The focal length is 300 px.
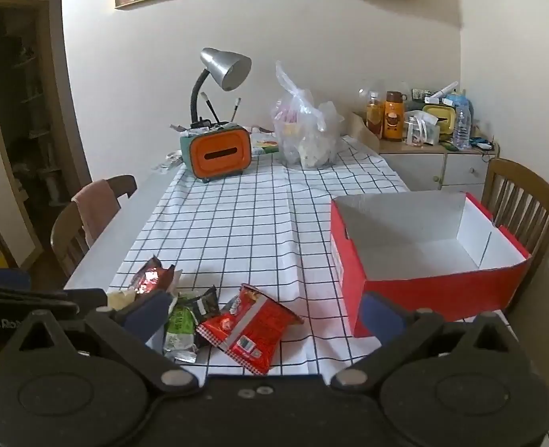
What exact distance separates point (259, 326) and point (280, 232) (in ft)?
0.914

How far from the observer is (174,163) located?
1.038m

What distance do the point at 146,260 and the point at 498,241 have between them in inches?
25.71

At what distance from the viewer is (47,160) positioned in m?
2.527

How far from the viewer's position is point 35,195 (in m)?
2.662

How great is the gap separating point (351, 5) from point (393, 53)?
0.280 m

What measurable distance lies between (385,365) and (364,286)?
10.78 inches

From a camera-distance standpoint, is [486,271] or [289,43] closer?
[486,271]

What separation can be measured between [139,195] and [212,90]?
597 millimetres

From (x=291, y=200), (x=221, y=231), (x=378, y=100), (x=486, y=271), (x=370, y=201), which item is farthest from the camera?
(x=378, y=100)

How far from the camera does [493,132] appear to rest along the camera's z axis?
3.238 feet

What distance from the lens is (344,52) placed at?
108.7 centimetres

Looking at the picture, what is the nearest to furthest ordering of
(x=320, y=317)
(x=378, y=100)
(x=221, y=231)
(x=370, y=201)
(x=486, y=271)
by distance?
(x=486, y=271)
(x=320, y=317)
(x=370, y=201)
(x=221, y=231)
(x=378, y=100)

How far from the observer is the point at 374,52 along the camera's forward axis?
1085 mm

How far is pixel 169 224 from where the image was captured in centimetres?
66.9

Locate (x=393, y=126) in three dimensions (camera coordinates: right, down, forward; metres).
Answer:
(0.456, -0.369, 1.024)

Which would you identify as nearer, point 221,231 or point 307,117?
point 221,231

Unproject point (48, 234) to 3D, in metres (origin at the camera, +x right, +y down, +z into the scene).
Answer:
(-2.103, 0.103, 2.172)

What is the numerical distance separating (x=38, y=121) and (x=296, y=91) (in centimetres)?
308.3

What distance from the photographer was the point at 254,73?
3.681 ft

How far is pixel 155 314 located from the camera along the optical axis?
0.363 feet

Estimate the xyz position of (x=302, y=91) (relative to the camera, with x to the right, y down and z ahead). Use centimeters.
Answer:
(8.3, -38.1, 79.4)

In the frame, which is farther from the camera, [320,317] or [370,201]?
[370,201]
